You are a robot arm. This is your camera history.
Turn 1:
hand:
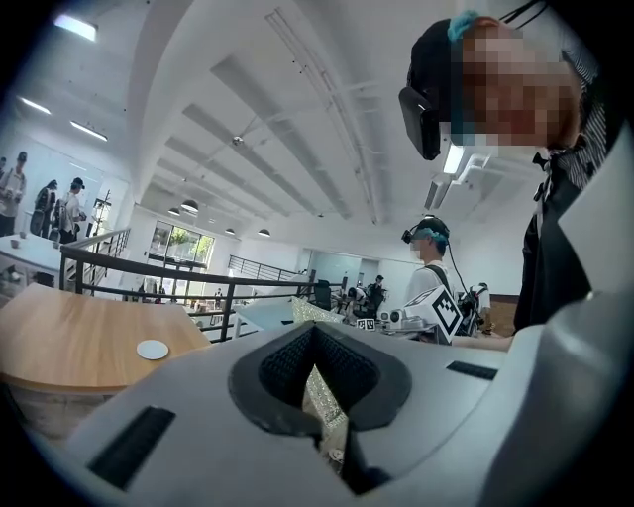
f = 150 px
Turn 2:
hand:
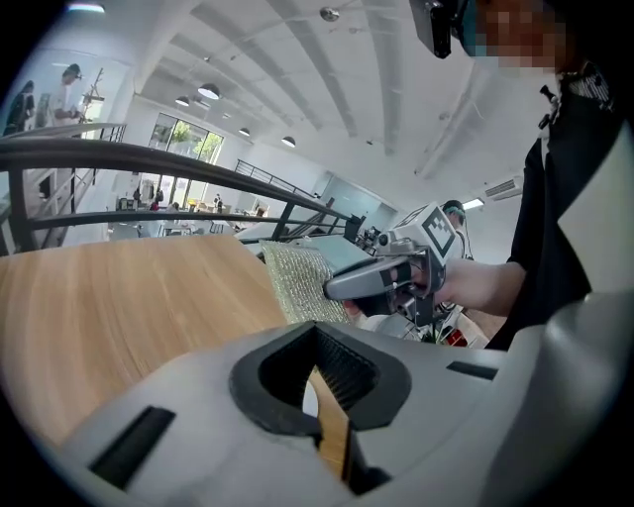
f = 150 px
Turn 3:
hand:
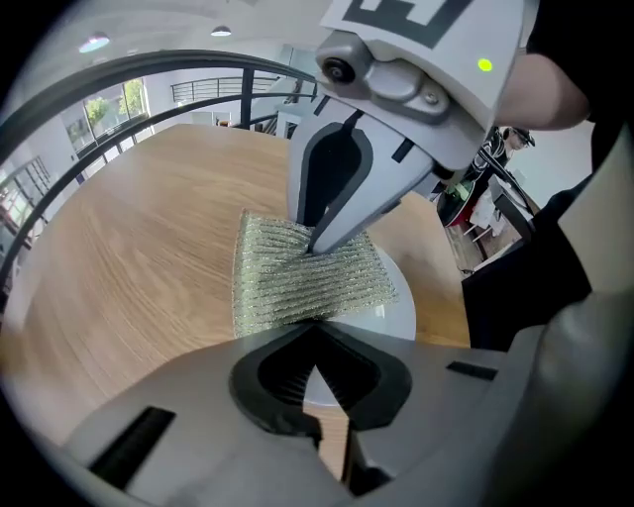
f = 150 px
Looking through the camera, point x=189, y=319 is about four inches away.
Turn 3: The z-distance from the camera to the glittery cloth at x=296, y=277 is four inches.
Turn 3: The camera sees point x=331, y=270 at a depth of five inches.
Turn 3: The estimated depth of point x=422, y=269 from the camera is seven inches.
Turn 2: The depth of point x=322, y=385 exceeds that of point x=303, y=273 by five inches.
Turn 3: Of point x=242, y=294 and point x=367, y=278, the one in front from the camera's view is point x=242, y=294.
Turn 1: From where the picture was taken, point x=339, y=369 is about three inches away.
